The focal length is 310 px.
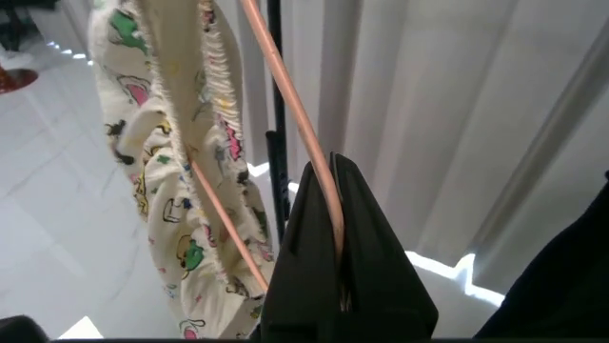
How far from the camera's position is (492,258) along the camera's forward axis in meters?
1.026

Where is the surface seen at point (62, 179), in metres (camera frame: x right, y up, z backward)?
(-1.167, -0.040, -1.495)

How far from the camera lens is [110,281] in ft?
3.767

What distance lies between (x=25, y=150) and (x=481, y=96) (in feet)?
6.974

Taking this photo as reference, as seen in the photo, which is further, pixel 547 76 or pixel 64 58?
pixel 64 58

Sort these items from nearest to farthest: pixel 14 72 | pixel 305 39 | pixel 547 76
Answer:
1. pixel 547 76
2. pixel 305 39
3. pixel 14 72

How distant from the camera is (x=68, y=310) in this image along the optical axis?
1.067 m

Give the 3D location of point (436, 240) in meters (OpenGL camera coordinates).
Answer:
(0.520, -0.263, -1.163)

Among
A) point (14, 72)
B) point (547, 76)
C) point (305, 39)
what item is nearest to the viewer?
point (547, 76)

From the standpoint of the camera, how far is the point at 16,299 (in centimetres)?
108.4

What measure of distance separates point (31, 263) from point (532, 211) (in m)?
1.757

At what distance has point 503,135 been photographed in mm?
799

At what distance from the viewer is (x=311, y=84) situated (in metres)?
1.108

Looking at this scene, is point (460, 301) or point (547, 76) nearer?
point (547, 76)

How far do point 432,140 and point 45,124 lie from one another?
209.5cm

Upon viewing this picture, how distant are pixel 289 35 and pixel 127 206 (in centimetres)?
103.8

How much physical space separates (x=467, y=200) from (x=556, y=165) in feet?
0.896

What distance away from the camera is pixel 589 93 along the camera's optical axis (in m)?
0.639

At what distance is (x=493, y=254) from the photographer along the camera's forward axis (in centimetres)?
102.0

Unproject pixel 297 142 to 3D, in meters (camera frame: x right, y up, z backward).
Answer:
(-0.012, 0.127, -1.347)

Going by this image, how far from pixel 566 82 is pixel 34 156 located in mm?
2197

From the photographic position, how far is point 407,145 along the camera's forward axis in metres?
1.009

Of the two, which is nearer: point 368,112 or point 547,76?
point 547,76
